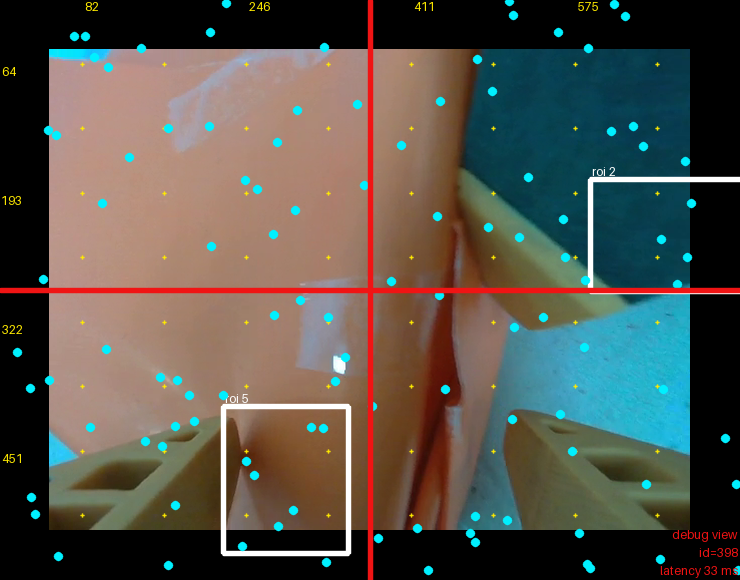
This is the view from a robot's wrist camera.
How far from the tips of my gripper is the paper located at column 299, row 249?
Measured at the fingertips, my distance to the paper located at column 299, row 249 is 5 cm.
